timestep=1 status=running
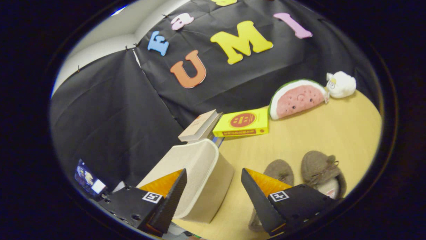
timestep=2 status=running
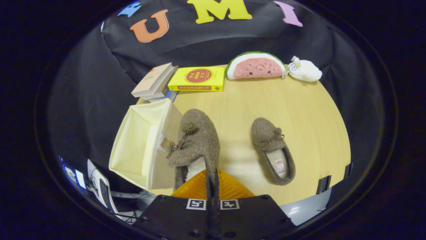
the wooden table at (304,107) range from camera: 355 millimeters
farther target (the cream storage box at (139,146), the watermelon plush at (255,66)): the watermelon plush
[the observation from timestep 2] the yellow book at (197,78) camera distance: 508 millimeters
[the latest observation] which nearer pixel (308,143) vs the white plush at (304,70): pixel (308,143)
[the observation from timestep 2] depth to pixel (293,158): 265 millimeters
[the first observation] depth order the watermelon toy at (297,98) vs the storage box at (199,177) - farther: the watermelon toy
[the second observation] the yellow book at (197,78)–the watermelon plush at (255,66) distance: 287 millimeters
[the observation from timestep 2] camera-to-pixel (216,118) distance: 419 millimeters
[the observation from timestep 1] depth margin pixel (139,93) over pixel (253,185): 890 millimeters
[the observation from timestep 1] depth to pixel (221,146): 510 millimeters
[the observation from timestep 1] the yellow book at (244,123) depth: 502 millimeters
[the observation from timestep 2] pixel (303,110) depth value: 350 millimeters
